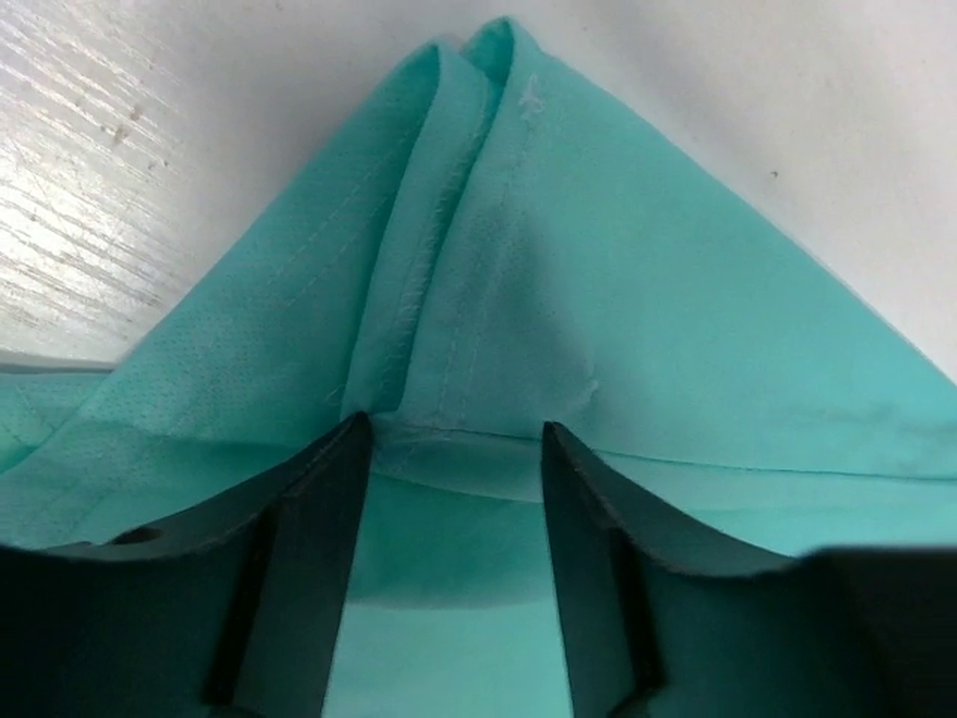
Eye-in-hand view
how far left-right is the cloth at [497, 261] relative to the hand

1.1 cm right

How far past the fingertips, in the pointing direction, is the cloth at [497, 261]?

Roughly 2.7 cm

